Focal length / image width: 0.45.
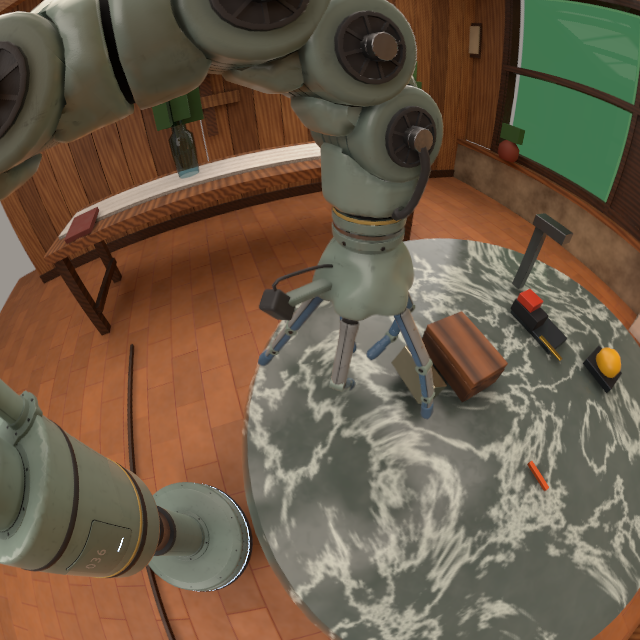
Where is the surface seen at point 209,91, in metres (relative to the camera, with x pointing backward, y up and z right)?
(-1.964, 2.109, -1.020)

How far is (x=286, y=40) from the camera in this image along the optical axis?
0.08 metres

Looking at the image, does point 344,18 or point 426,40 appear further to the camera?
point 426,40

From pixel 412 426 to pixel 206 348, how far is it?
1.47m

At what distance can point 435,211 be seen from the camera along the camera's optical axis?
111.72 inches

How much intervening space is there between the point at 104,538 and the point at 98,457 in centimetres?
16.5

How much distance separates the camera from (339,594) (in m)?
0.29

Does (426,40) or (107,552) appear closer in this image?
(107,552)

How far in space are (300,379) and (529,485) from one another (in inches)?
19.74

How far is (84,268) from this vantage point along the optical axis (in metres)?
2.49

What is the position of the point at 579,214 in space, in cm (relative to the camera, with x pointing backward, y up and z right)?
(-207.4, 112.4, 276.6)

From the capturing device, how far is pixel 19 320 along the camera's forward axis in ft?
6.48

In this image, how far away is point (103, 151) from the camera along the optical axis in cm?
192.6

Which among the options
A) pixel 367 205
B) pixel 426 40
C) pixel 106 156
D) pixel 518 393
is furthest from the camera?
pixel 426 40

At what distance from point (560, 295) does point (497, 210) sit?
2.94 metres

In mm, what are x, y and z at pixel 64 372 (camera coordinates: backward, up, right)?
(-1540, -389, -1891)

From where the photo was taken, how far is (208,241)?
2558mm

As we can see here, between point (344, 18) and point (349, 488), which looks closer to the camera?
point (344, 18)

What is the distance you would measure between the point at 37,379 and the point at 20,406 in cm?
216.7

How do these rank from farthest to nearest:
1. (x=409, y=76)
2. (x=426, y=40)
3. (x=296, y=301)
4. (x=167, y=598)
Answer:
(x=426, y=40) > (x=167, y=598) > (x=296, y=301) > (x=409, y=76)

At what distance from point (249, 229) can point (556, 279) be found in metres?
2.52

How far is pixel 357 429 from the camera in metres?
0.49

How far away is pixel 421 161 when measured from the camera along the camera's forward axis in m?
0.15
